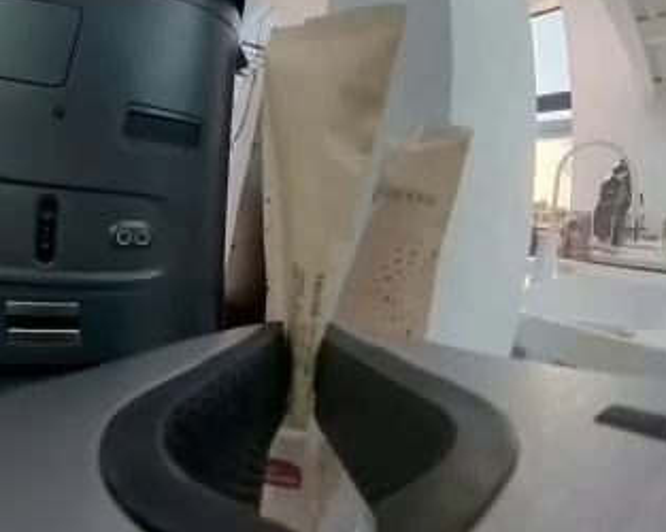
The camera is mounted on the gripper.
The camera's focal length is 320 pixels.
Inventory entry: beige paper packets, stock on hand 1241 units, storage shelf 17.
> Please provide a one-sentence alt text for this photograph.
A gripper's dark jaws are positioned at a pale packet, with a dark machine on the left and a curved tap in the background on the right.
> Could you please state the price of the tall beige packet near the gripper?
The price of the packet cannot be determined from this photograph.
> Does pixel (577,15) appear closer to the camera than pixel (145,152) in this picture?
no
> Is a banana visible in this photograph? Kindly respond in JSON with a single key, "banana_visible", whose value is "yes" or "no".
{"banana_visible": "no"}
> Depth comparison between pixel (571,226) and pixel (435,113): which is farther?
pixel (571,226)
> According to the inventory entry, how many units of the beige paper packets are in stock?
The inventory entry records 1241 units in stock.
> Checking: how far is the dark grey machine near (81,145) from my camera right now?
roughly 33 cm
